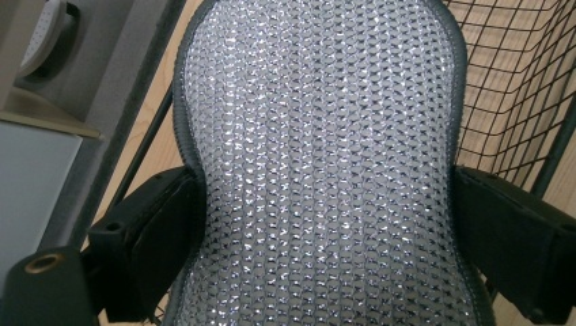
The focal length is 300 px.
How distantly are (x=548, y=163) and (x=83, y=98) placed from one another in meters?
1.506

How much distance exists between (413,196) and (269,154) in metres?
0.041

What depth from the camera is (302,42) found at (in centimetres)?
8.5

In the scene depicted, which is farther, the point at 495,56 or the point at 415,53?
the point at 495,56

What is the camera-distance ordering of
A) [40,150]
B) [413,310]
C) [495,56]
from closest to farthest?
[413,310] < [495,56] < [40,150]

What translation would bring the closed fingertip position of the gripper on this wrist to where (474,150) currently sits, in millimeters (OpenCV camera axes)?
(110, -16, 74)

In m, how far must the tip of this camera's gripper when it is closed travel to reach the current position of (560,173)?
0.156

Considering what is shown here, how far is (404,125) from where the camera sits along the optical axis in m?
0.082

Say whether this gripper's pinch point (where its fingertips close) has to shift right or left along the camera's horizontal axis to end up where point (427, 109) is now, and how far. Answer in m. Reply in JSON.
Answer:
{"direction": "right", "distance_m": 0.030}

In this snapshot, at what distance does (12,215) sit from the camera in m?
1.006

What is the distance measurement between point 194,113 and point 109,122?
127.2cm

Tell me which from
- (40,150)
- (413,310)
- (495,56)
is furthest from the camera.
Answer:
(40,150)

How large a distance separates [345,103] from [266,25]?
33mm

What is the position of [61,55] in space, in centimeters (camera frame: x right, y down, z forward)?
(-103.8, -49.7, 134.0)

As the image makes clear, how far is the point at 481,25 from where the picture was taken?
0.191 metres

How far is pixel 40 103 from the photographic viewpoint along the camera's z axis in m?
1.212

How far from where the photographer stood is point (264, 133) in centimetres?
8.2

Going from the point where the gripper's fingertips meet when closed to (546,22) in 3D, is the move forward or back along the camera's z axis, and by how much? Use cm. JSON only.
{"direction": "forward", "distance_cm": 6.5}

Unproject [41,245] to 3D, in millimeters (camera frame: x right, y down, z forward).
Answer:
(-941, 312, 1115)

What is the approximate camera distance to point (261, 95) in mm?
83

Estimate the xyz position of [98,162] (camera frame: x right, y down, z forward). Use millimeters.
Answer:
(-731, -4, 1128)

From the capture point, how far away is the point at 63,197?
3.660ft

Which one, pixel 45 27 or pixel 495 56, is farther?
pixel 45 27

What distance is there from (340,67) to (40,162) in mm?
1280

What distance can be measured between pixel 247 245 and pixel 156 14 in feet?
4.237

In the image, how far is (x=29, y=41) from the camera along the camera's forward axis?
0.919 m

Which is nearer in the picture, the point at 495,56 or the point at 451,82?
the point at 451,82
